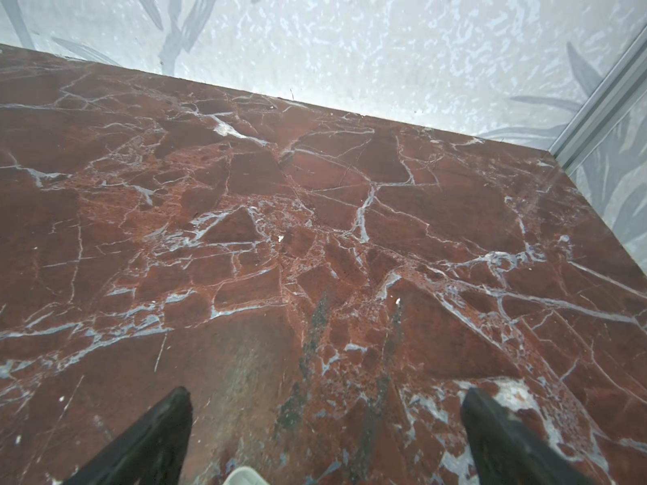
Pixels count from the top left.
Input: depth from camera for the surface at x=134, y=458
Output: Approximately 0.067 meters
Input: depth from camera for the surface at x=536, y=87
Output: Approximately 0.376 meters
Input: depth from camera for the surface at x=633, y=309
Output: Approximately 0.229 meters
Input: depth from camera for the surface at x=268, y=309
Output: Approximately 0.183 meters
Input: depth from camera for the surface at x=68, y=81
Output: Approximately 0.332 meters
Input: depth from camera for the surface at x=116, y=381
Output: Approximately 0.145 meters
